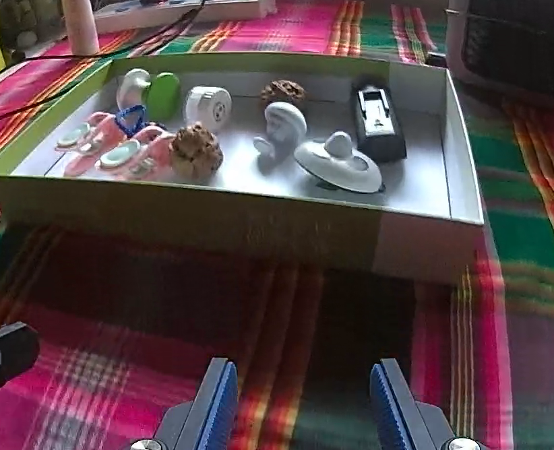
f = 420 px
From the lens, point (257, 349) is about 14 centimeters away.
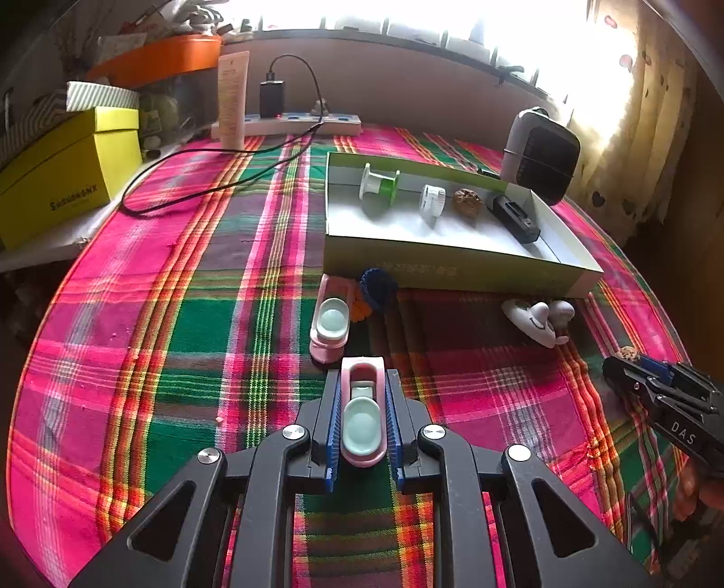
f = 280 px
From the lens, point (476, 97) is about 49 centimeters away.
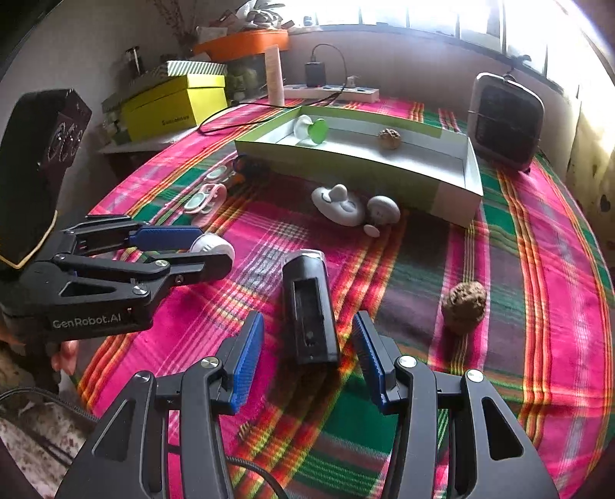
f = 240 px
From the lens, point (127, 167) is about 74 centimeters away.
